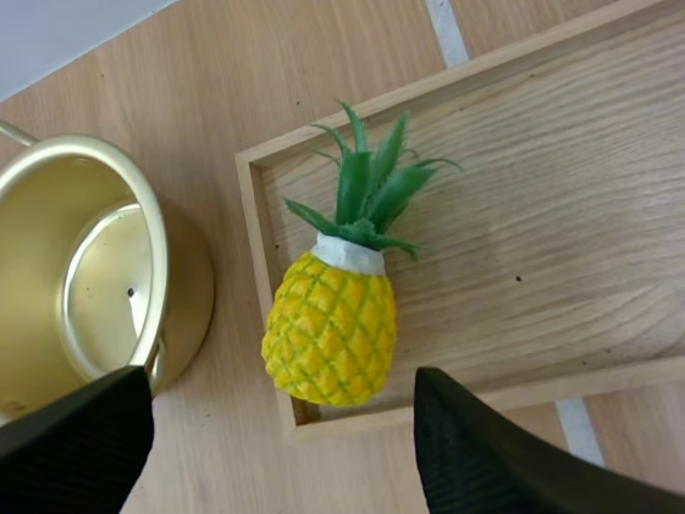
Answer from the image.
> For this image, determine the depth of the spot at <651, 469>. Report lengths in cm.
19.9 centimeters
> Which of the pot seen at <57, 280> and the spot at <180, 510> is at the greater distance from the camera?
the pot seen at <57, 280>
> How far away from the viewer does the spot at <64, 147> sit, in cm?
25.2 centimeters
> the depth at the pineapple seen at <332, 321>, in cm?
19.2 centimeters
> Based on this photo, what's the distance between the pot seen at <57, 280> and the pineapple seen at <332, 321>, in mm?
232 millimeters
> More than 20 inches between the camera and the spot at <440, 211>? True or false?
false
